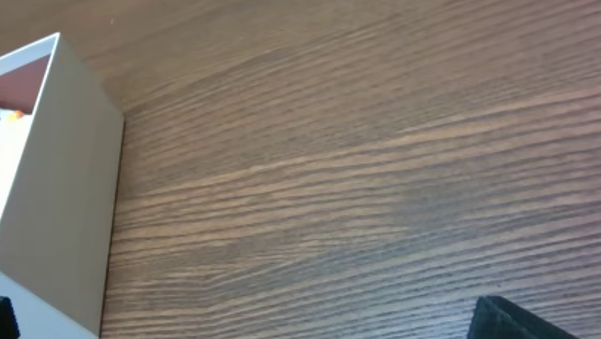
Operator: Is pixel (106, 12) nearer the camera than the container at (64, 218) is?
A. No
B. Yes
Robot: A
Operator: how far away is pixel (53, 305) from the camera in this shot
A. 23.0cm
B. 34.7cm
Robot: A
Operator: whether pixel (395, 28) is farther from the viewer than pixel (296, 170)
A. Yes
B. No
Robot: A
